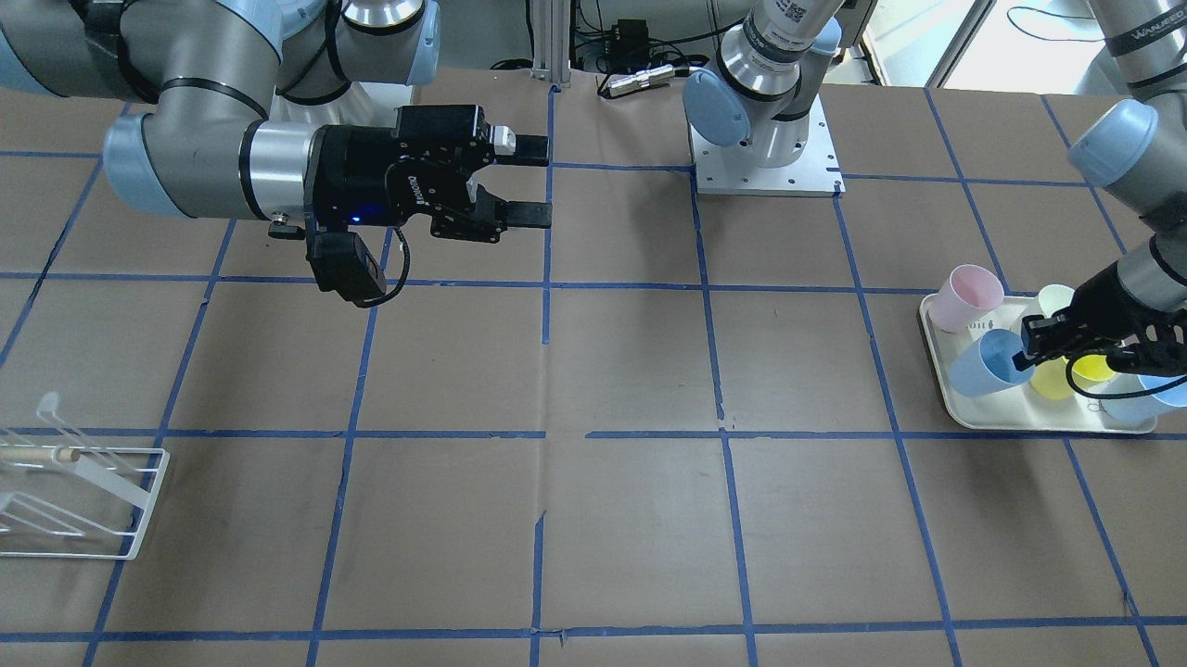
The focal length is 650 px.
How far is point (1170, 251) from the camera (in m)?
0.626
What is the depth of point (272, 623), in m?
0.725
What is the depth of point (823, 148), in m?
1.122
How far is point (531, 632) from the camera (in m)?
0.734
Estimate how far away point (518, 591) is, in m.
0.751
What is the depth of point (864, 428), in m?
0.876
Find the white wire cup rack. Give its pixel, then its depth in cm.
(67, 493), 78.2 cm
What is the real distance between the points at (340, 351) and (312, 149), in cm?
48.1
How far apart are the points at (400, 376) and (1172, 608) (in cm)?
100.6
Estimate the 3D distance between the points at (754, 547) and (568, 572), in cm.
23.0
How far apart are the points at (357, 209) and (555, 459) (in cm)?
45.2
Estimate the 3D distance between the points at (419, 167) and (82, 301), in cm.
75.9
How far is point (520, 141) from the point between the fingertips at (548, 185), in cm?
5.9
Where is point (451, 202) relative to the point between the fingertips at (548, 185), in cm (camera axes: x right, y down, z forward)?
-7.8, 1.2, 0.5
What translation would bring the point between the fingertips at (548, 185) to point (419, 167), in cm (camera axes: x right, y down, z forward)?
-9.1, -0.4, -3.9
